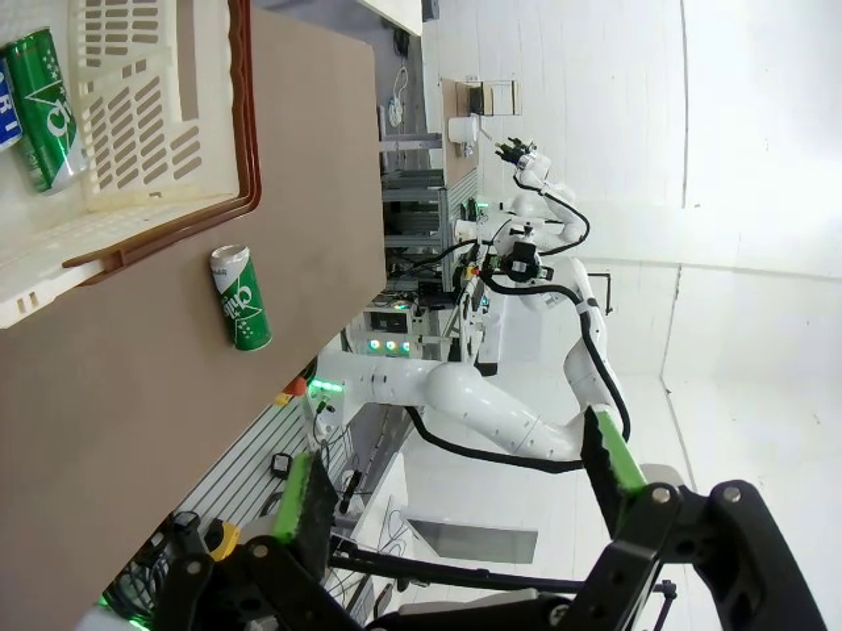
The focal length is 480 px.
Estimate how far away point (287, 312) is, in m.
0.742
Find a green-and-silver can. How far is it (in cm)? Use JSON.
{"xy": [232, 266], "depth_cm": 53.7}
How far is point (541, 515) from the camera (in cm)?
329.9
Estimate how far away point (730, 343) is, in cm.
437.7
